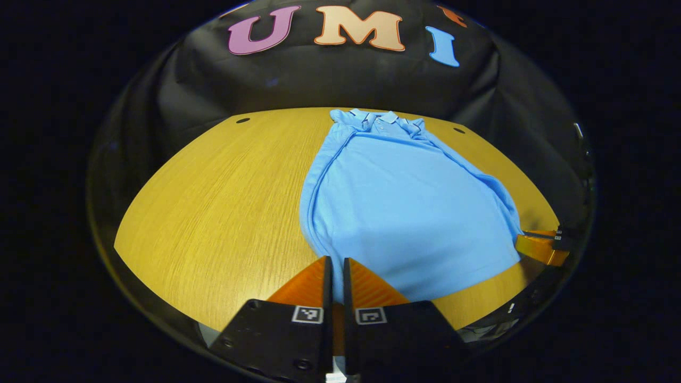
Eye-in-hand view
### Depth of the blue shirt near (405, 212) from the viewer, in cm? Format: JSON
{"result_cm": 18.9}

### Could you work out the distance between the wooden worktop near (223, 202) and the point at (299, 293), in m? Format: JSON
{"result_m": 0.181}

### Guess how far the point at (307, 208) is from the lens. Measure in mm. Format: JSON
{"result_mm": 185}

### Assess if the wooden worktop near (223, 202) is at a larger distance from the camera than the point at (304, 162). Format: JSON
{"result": false}

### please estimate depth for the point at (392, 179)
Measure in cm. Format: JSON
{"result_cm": 23.6}

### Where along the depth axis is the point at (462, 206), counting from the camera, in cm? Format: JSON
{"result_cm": 19.7}

